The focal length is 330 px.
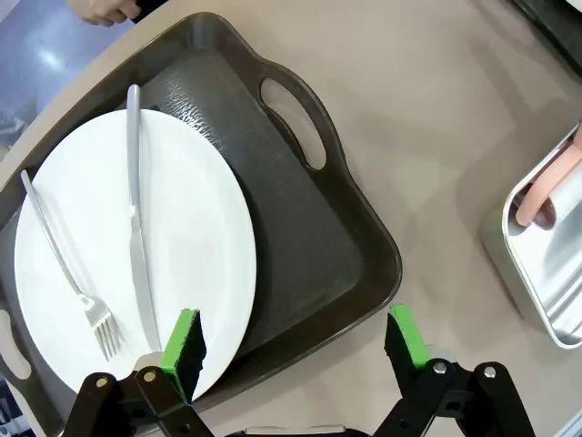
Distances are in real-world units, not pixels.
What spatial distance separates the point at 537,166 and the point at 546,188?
16 mm

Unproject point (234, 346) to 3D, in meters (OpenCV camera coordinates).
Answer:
(-0.039, 0.084, 0.215)

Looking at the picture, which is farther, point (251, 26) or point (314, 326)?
point (251, 26)

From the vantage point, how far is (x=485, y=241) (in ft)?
0.72

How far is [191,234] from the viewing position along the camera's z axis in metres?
0.24

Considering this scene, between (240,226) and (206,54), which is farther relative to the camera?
(206,54)

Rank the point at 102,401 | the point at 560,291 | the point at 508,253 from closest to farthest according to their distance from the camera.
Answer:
the point at 102,401
the point at 508,253
the point at 560,291

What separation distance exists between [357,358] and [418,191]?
133 millimetres

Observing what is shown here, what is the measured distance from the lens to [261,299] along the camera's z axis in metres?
0.24

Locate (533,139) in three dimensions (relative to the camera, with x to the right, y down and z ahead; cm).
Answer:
(21.3, -7.4, 22.8)

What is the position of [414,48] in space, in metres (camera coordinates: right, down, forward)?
(0.110, -0.154, 0.250)

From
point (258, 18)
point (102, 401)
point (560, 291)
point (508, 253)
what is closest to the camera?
point (102, 401)

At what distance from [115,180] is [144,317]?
11.6 cm

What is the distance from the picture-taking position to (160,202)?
0.24 m

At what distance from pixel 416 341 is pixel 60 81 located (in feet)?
6.29

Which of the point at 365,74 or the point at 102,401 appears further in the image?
the point at 365,74

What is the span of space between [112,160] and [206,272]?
0.13 metres

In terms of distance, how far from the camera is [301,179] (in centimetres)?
24.7

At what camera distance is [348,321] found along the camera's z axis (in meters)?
0.21

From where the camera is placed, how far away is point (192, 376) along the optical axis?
0.366ft

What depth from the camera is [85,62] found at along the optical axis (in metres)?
1.31

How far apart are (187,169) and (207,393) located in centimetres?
17.0

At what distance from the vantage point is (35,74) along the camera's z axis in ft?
4.49
